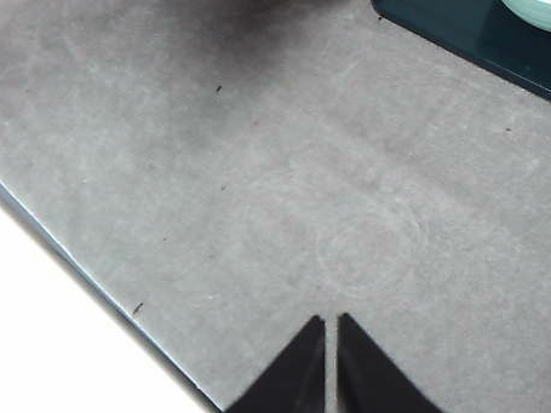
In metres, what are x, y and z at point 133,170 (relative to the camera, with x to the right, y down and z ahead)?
(-0.098, -0.025, 0.392)

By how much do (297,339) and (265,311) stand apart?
214mm

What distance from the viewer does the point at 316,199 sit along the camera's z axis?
0.332 metres

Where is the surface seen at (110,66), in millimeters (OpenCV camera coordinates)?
(-125, -108, 434)

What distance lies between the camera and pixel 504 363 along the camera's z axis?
10.46 inches

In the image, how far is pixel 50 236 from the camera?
40.1 cm

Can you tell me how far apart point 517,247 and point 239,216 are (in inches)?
6.56

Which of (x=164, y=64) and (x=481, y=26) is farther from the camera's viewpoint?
(x=164, y=64)

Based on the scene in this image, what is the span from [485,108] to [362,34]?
0.100m

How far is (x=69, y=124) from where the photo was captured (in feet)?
1.405

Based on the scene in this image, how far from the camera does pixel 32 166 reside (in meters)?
0.426

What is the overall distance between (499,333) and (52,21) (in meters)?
0.423

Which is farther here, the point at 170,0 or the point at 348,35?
the point at 170,0

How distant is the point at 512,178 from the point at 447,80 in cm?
7.6

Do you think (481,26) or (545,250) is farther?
(481,26)

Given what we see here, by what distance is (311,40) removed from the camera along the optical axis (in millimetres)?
375

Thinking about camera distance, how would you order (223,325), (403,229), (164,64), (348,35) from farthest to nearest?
1. (164,64)
2. (348,35)
3. (223,325)
4. (403,229)

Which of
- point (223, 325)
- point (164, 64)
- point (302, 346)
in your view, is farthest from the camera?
point (164, 64)

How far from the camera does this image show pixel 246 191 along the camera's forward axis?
1.156 feet

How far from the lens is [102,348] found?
35.3 centimetres

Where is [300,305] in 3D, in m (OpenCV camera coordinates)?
(0.015, 0.057, 0.313)

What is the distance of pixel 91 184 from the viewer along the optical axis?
0.401 m

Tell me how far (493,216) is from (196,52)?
0.243 meters
